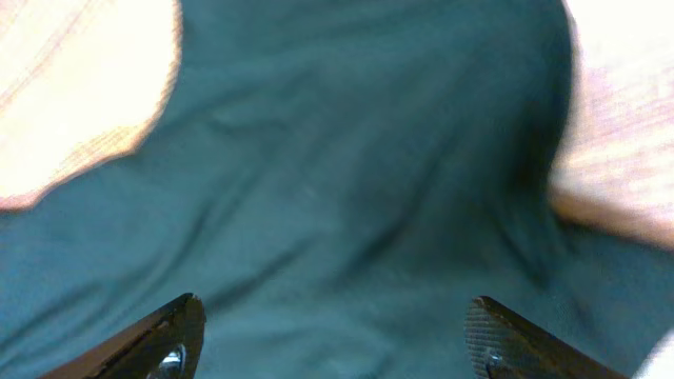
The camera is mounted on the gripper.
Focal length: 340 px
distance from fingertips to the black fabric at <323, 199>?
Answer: approx. 12 centimeters
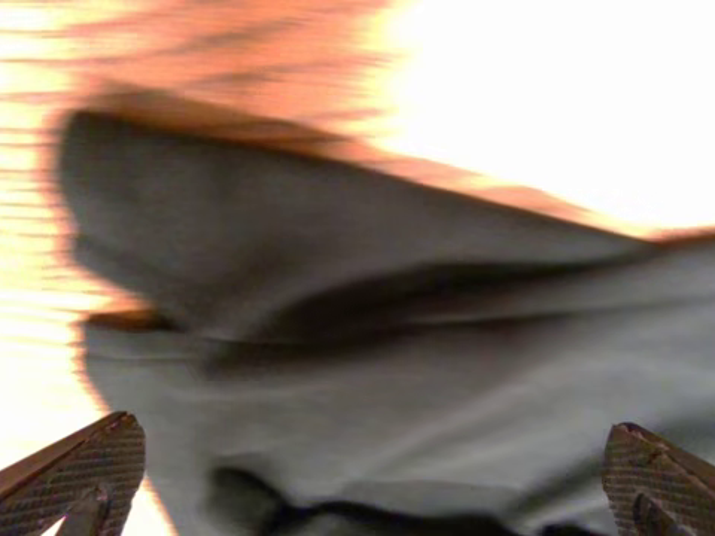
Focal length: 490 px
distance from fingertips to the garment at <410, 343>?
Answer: approx. 6 centimeters
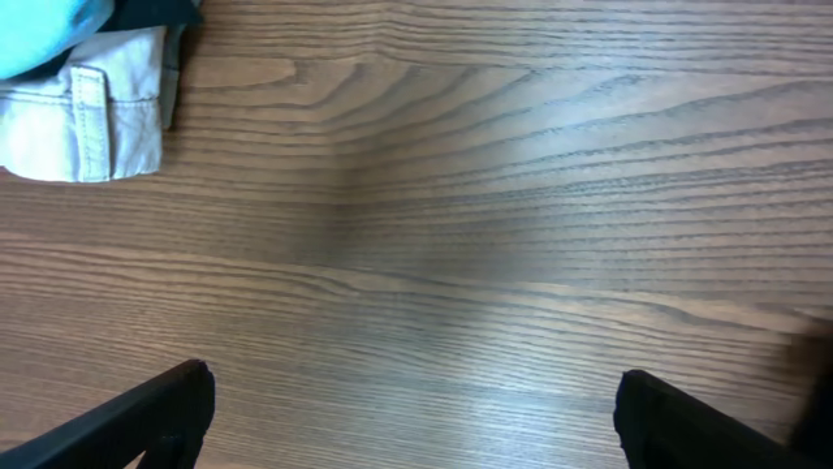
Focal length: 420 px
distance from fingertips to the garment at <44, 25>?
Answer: approx. 18 centimeters
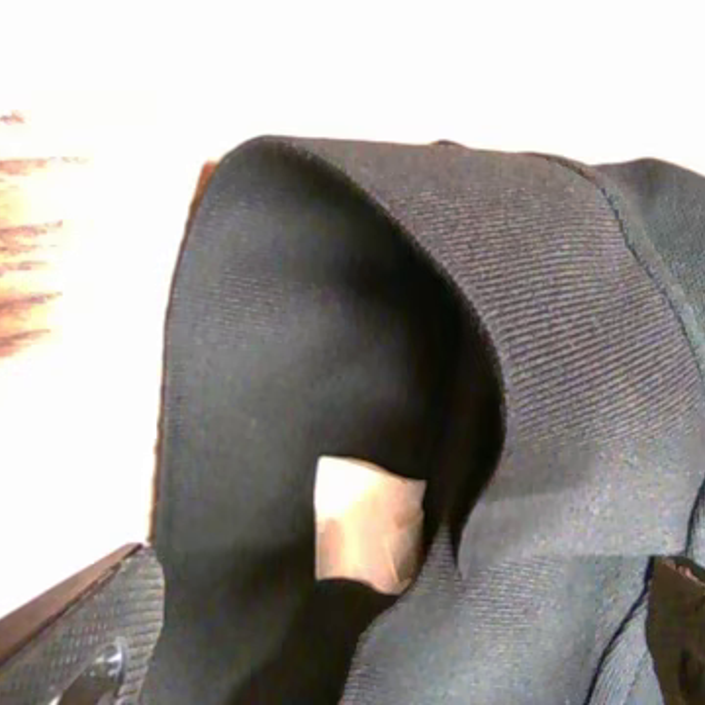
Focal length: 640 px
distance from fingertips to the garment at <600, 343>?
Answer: approx. 5 centimeters
